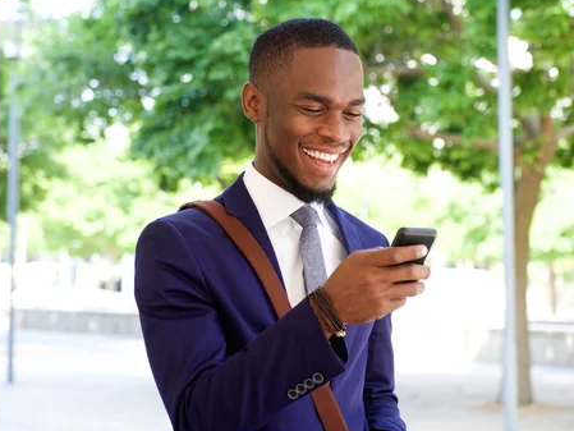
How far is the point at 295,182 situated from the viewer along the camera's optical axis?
7.34 ft

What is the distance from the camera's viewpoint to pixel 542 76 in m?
14.6

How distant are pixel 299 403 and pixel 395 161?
31716 mm

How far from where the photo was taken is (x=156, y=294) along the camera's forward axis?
208cm

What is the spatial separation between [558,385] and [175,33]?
8.56 metres

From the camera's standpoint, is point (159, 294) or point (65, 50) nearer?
point (159, 294)

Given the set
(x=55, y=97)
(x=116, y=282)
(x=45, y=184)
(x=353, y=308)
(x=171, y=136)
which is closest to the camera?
(x=353, y=308)

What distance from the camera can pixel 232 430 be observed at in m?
1.96

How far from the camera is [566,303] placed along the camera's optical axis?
45006 mm

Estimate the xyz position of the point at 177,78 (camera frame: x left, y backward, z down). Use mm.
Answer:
(1328, -14761, -1652)

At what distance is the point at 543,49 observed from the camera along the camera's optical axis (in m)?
13.2

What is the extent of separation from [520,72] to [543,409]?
4.36 meters

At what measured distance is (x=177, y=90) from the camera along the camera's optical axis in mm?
14582

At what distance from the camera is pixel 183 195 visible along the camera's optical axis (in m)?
37.1

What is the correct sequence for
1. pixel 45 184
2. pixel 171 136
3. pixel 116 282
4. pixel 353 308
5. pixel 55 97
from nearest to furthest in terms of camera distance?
pixel 353 308
pixel 171 136
pixel 55 97
pixel 45 184
pixel 116 282

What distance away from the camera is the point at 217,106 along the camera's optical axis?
14.5 m

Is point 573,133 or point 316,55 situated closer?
point 316,55

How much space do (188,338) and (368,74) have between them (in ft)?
44.0

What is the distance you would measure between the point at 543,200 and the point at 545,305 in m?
12.3

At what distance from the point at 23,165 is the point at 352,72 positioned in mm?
21409

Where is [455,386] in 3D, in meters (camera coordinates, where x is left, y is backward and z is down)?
(-2.59, -18.76, 2.63)

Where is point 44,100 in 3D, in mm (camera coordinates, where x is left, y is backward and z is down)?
(3455, -17396, -1637)

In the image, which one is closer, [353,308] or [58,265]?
[353,308]
